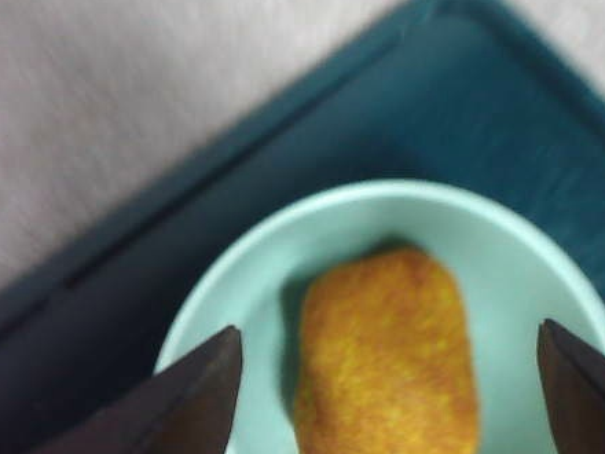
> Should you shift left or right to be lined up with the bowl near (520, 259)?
right
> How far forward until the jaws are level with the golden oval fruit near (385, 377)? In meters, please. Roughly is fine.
0.03
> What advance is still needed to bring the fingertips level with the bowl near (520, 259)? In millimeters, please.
61
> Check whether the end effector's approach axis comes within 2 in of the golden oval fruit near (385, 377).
yep
